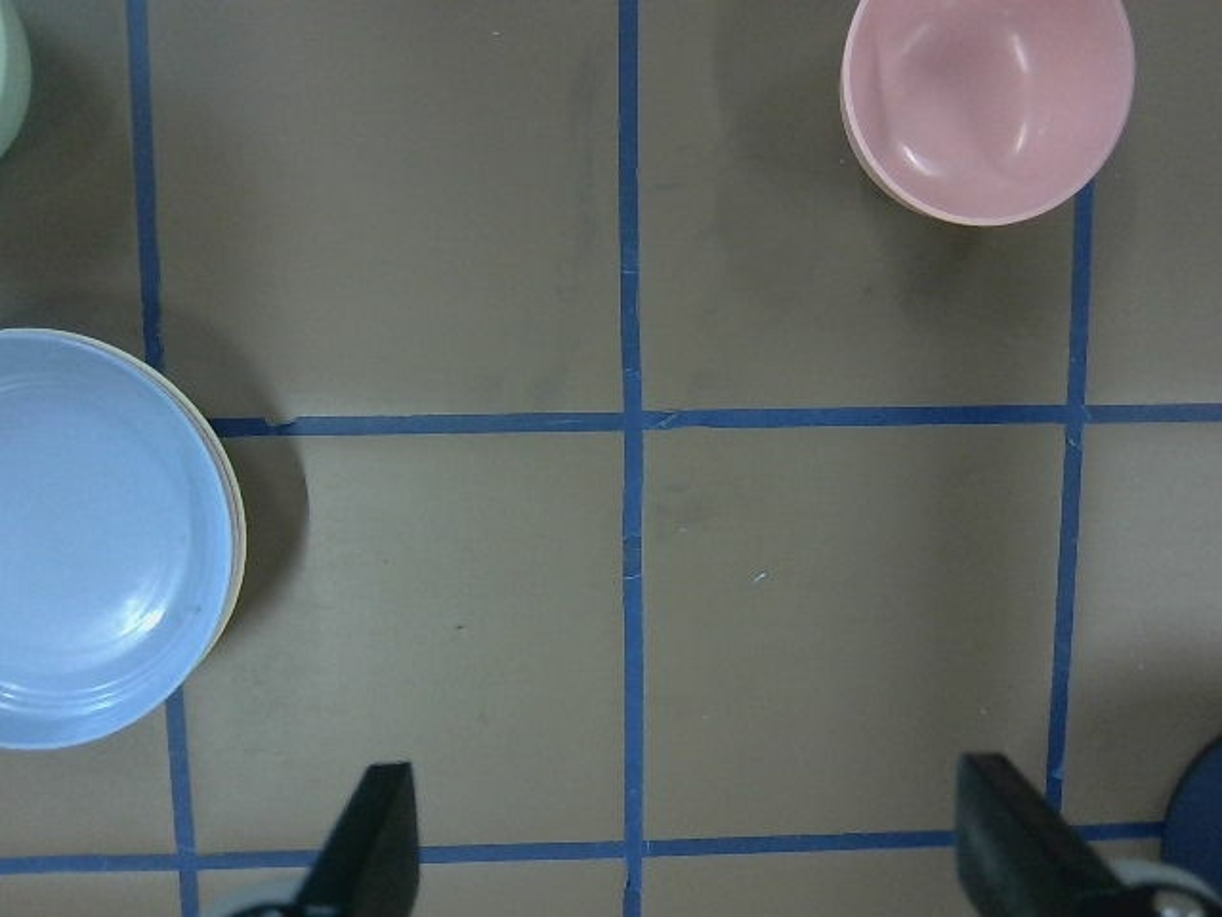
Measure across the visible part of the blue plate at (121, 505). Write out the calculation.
Actual size ≈ 18.8 cm
Edges: (122, 354), (122, 726)
Size in pixels = 726 - 354 = 372 px
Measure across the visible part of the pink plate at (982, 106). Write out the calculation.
Actual size ≈ 13.4 cm
Edges: (842, 112), (1127, 112)
Size in pixels = 1127 - 842 = 285 px
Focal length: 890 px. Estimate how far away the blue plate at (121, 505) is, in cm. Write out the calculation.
Distance from the camera = focal length * actual size / size in pixels = 890 * 18.8 / 372 = 45.0 cm
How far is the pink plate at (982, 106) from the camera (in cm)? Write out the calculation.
Distance from the camera = focal length * actual size / size in pixels = 890 * 13.4 / 285 = 41.8 cm
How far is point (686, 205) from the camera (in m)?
0.459
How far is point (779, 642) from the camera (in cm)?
48.3
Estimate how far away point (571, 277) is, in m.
0.461
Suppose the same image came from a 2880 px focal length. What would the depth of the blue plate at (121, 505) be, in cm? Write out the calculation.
Distance from the camera = focal length * actual size / size in pixels = 2880 * 18.8 / 372 = 145.5 cm
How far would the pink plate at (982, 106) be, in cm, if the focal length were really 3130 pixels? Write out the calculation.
Distance from the camera = focal length * actual size / size in pixels = 3130 * 13.4 / 285 = 147.2 cm
